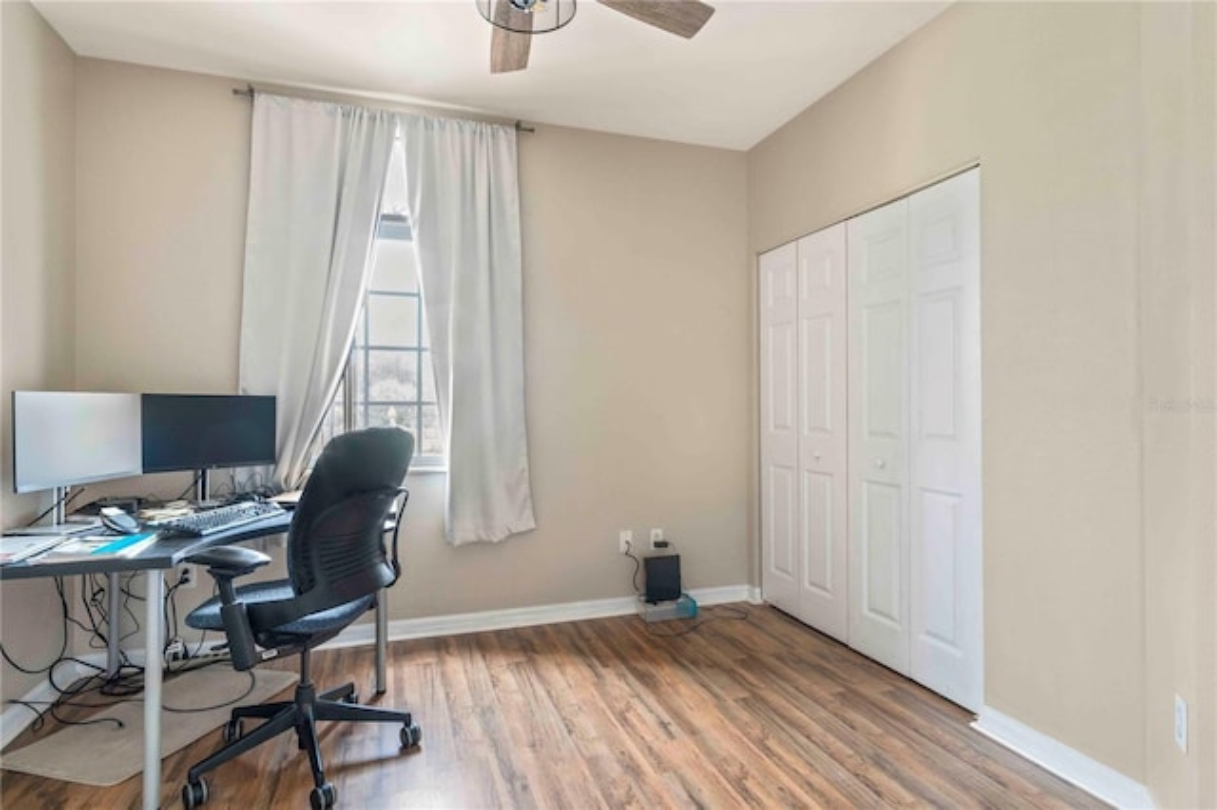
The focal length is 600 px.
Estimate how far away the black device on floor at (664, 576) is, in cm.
338.9
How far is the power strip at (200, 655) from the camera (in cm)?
280.9
